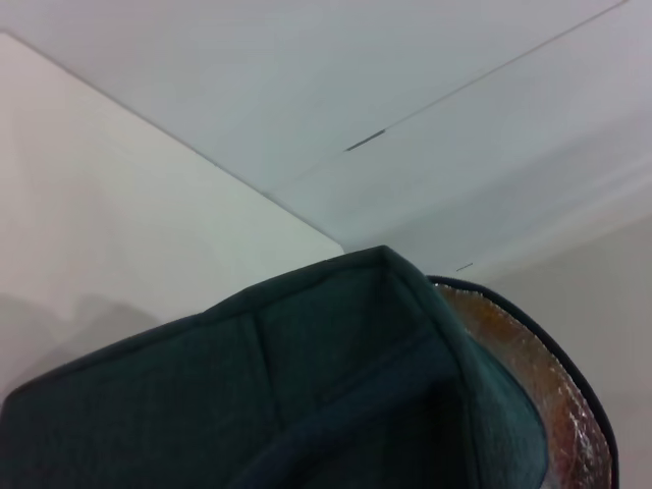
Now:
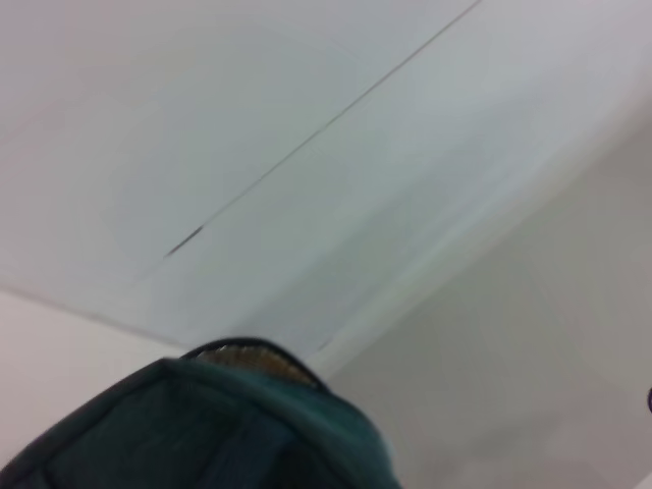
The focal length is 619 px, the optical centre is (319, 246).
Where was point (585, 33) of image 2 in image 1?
out of view
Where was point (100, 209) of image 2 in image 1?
[298, 95]
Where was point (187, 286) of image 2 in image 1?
[354, 186]
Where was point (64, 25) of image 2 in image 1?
out of view
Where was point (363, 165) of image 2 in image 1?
[572, 94]
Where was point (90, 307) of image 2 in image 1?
[262, 187]
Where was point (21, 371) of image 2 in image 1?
[203, 238]
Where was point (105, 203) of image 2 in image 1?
[305, 89]
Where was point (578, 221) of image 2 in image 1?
out of view
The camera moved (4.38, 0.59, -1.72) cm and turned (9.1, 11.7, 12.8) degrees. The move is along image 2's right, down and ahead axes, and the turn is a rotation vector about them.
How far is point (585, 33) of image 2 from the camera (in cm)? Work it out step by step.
In image 1: out of view, so can't triangulate
Depth: about 81.0 cm
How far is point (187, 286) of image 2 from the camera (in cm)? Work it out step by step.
In image 1: (354, 186)
Lens distortion: small
Without the rotation = (354, 186) rotated by (-9.1, -11.7, -12.8) degrees = (224, 292)
Parallax in x = 224 - 187 = 37 px
Pixels from centre = 224 - 319 = -95 px
Depth = (focal length * move right - pixels from centre * move ahead) / parallax = (619 * 4.38 - (-95) * (-1.72)) / 37 = (2711.22 - 163.4) / 37 = 2547.82 / 37 = 68.9 cm
